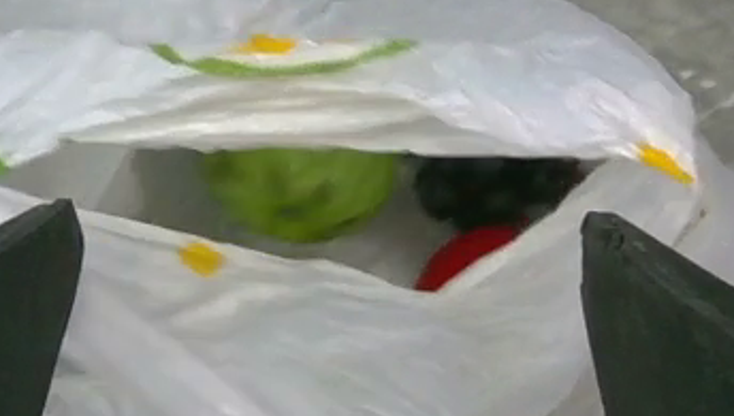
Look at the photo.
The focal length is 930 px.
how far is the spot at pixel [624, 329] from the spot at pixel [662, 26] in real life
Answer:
The direct distance between the spot at pixel [662, 26] and the spot at pixel [624, 329] works out to 12.1 inches.
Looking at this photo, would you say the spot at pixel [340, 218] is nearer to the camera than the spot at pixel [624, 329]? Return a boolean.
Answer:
false
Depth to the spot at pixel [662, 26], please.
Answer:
The estimated depth of the spot at pixel [662, 26] from the camera is 15.8 inches.
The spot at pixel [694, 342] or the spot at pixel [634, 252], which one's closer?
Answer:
For the spot at pixel [634, 252] versus the spot at pixel [694, 342], closer to the camera is the spot at pixel [694, 342].
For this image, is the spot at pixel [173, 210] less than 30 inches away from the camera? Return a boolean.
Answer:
true
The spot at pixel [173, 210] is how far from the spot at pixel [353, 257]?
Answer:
The straight-line distance between the spot at pixel [353, 257] and the spot at pixel [173, 210] is 2.9 inches.
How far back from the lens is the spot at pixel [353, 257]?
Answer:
From the viewpoint of this photo, the spot at pixel [353, 257] is 14.7 inches away.
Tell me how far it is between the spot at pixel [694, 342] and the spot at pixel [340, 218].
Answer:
The 3D distance between the spot at pixel [694, 342] and the spot at pixel [340, 218] comes to 9.5 inches.
